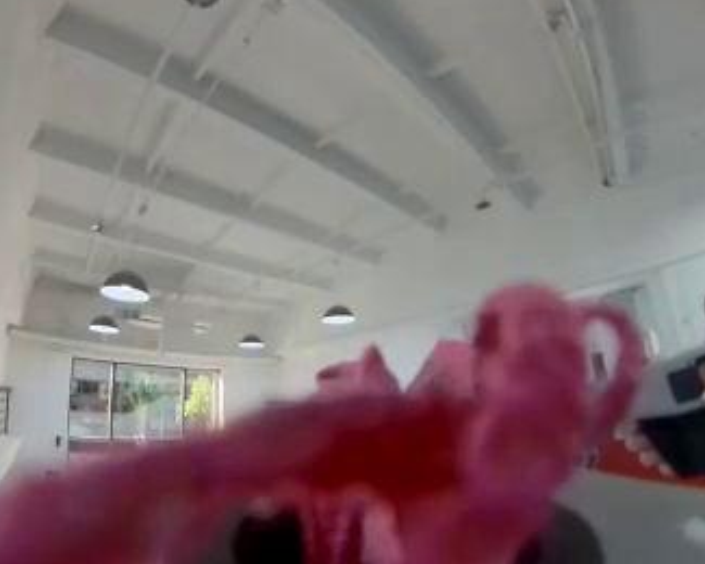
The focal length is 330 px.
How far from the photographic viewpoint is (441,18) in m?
1.877

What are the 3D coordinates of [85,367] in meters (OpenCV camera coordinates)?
(-5.276, 1.716, 5.374)

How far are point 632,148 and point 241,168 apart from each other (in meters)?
4.574

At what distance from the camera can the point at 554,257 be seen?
3.892 m

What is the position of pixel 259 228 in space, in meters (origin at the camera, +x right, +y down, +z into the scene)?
(-1.285, -0.728, 4.363)

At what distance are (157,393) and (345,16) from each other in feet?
24.295

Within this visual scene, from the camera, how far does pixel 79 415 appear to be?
16.542ft

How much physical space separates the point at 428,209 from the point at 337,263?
219.8cm

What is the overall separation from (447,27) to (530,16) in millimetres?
624

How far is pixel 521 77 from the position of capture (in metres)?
2.310

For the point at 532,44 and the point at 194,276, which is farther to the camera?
the point at 194,276

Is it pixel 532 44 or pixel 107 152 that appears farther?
pixel 107 152

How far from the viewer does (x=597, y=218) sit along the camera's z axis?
354.0cm

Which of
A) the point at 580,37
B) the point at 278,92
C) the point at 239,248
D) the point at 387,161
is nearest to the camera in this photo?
the point at 580,37

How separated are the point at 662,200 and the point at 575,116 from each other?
175.6cm

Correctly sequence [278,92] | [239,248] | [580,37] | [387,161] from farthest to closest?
[239,248], [387,161], [278,92], [580,37]

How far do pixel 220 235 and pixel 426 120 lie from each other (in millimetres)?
3505

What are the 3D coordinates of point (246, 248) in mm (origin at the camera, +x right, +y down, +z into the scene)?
(-1780, -559, 5306)

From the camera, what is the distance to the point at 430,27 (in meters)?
1.956

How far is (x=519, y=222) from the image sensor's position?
4290mm

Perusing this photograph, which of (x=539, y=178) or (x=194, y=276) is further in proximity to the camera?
(x=194, y=276)

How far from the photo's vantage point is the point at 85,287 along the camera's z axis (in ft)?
18.114

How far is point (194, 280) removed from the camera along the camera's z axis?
6029 mm
